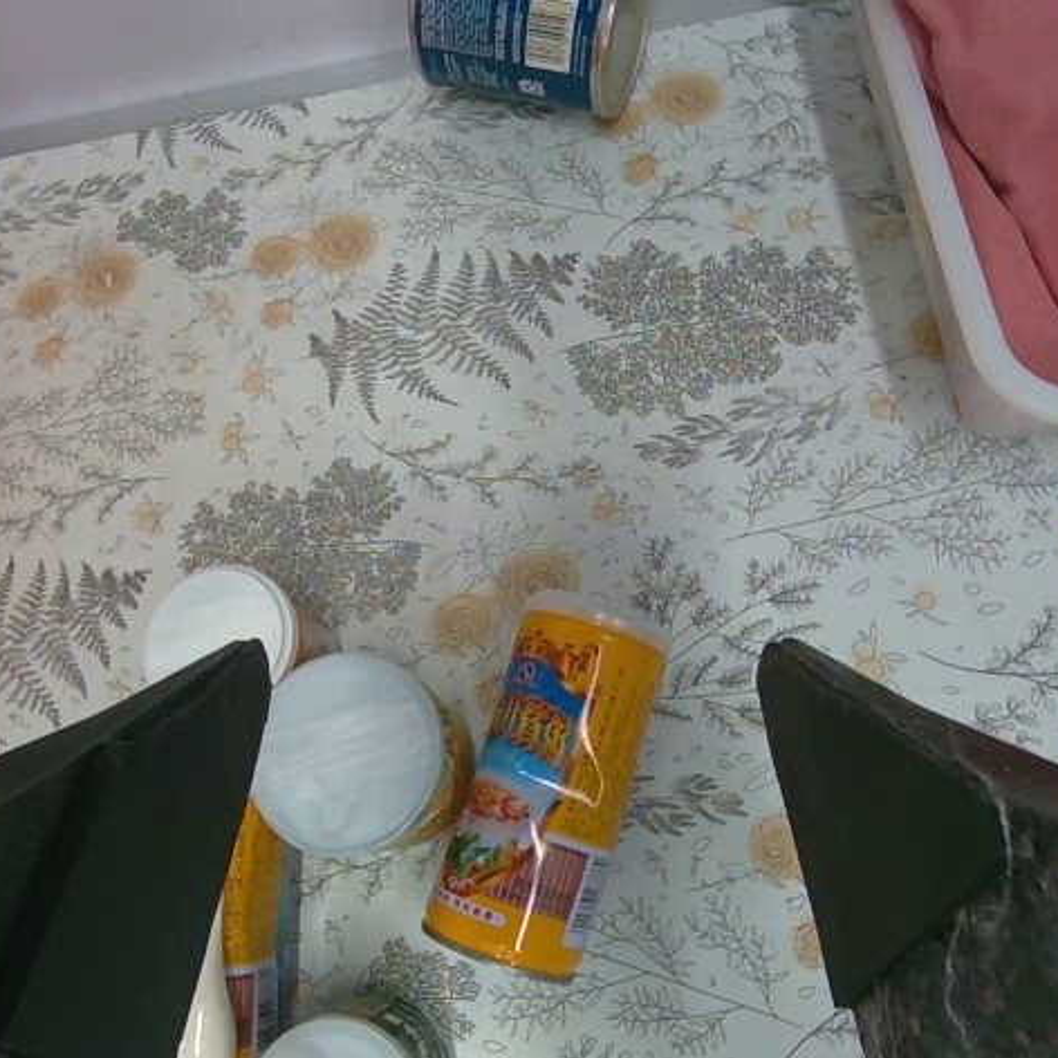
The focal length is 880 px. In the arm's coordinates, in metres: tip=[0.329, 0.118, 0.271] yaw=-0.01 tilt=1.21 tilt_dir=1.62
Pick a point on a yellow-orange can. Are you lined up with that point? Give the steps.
Yellow-orange can: at (514, 902)
Where the gripper would land, going straight down: (593, 765)
Offset right in the image ≈ -0.030 m
Offset up in the image ≈ -0.050 m
Image right, in the arm's axes = (cos(yaw), sin(yaw)) = (cos(-0.01), sin(-0.01)) = (1.000, -0.010)
Image up, in the arm's axes = (-sin(yaw), cos(yaw)) = (0.010, 1.000)
Move = offset right × image right + offset up × image up = -0.030 × (1.000, -0.010) + (-0.050) × (0.010, 1.000) = (-0.030, -0.050) m
Target = tip + move = (0.329, 0.118) + (-0.030, -0.050) = (0.299, 0.068) m
Distance to move = √((-0.030)² + (-0.050)²) = 0.058 m
Lined up (within 0.02 m)? 0.058 ≥ 0.02, so no
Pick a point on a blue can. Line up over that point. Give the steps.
Blue can: at (568, 54)
Where the gripper would land, going straight down: (593, 765)
Offset right in the image ≈ -0.004 m
Offset up in the image ≈ 0.357 m
Image right, in the arm's axes = (cos(yaw), sin(yaw)) = (cos(-0.01), sin(-0.01)) = (1.000, -0.010)
Image up, in the arm's axes = (-sin(yaw), cos(yaw)) = (0.010, 1.000)
Move = offset right × image right + offset up × image up = -0.004 × (1.000, -0.010) + 0.357 × (0.010, 1.000) = (0.000, 0.357) m
Target = tip + move = (0.329, 0.118) + (0.000, 0.357) = (0.329, 0.475) m
Distance to move = √(0.000² + 0.357²) = 0.357 m
Already lined up (within 0.02 m)? 0.357 ≥ 0.02, so no
